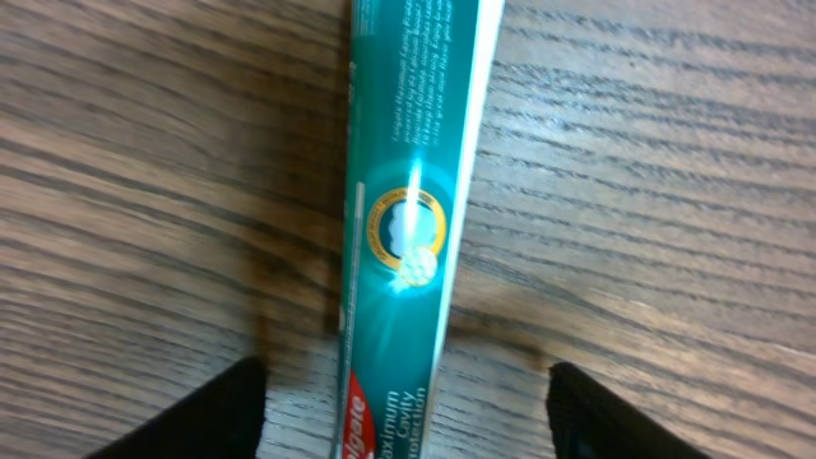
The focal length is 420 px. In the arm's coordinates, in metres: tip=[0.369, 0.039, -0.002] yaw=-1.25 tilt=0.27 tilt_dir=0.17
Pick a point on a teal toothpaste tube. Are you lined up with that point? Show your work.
Teal toothpaste tube: at (408, 217)
Spot straight below the gripper: (405, 377)
Gap right in the image ≈ 0.000 m
Gap up in the image ≈ 0.039 m
Image right, in the arm's axes = (cos(yaw), sin(yaw)) = (cos(-1.25), sin(-1.25)) = (0.315, -0.949)
Image up, in the arm's axes = (-sin(yaw), cos(yaw)) = (0.949, 0.315)
Move = gap right × image right + gap up × image up = 0.000 × (0.315, -0.949) + 0.039 × (0.949, 0.315) = (0.037, 0.012) m
Goal = tip + move = (0.369, 0.039) + (0.037, 0.012) = (0.406, 0.051) m
Length of the move = √(0.037² + 0.012²) = 0.039 m
Lined up (within 0.02 m)? 0.039 ≥ 0.02, so no
